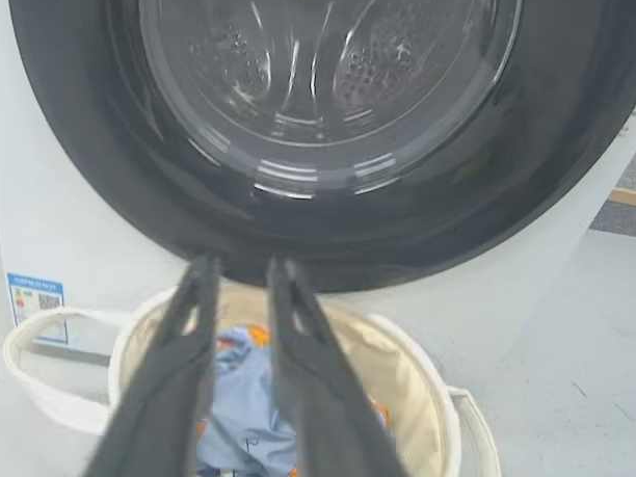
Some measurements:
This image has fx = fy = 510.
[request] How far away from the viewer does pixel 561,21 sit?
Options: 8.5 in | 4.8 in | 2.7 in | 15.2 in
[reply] 15.2 in
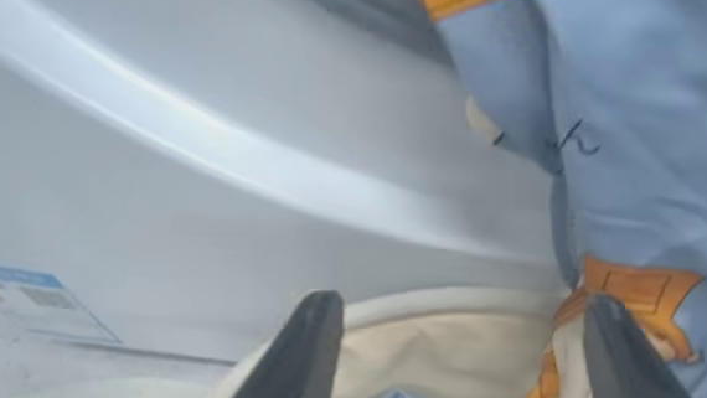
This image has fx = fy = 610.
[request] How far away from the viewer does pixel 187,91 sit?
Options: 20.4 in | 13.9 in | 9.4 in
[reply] 9.4 in
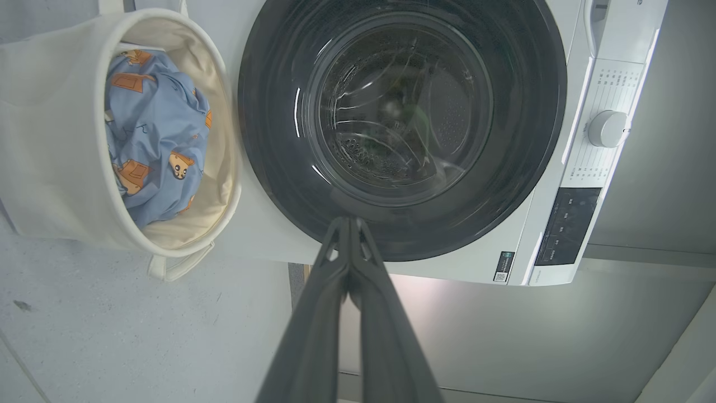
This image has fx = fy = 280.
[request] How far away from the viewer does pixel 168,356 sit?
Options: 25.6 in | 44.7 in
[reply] 25.6 in
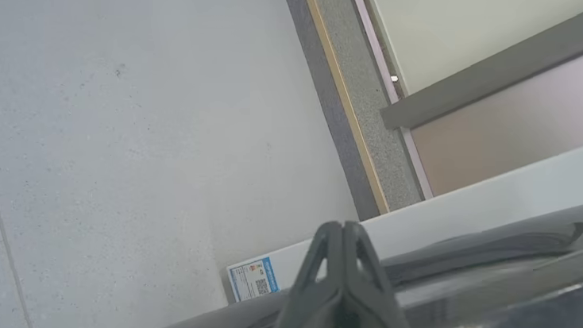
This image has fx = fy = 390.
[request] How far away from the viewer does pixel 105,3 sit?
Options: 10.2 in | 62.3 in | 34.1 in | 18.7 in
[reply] 34.1 in
